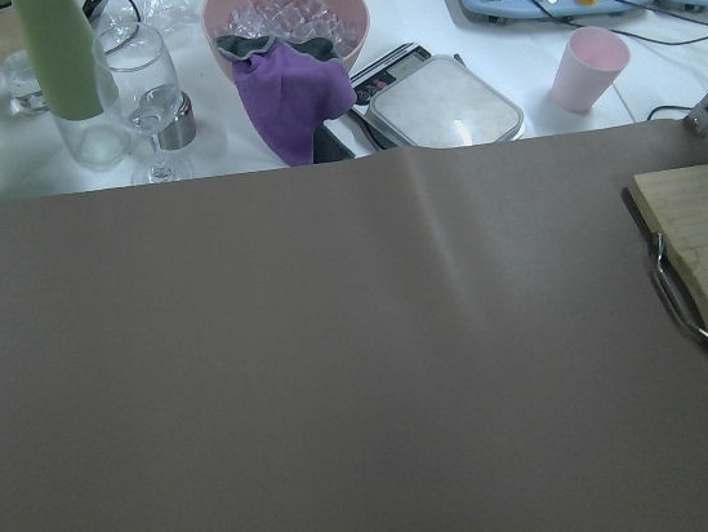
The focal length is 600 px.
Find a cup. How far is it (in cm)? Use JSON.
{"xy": [595, 57], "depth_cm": 74.5}
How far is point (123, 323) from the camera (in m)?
0.487
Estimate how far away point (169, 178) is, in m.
0.679
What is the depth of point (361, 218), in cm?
55.1
